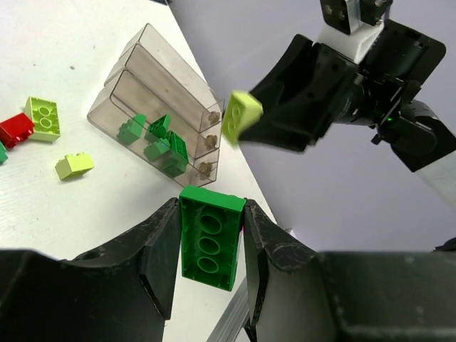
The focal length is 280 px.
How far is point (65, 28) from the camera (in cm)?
43.8
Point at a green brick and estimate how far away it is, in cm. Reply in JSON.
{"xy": [40, 110], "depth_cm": 34.7}
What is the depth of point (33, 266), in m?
0.038
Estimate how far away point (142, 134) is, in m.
0.427
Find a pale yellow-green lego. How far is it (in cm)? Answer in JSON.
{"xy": [244, 110], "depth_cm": 27.1}
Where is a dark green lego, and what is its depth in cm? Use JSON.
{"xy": [212, 215], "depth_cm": 13.5}
